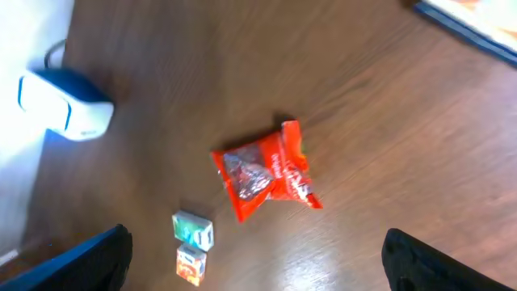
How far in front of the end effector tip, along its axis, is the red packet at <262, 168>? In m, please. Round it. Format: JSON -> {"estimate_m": 0.23}
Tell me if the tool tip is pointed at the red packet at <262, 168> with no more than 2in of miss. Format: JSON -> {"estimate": false}
